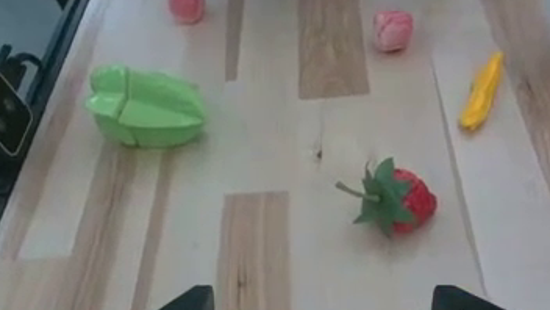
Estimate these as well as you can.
(1) A point further along the ray from the small yellow-orange stick near 488,75 past the strawberry near 397,198 lies on which side of the strawberry near 397,198, right or left?
Solution: Left
(2) Looking from the camera, on which side of the small yellow-orange stick near 488,75 would you fail to find the strawberry near 397,198, right or left?
Solution: Right
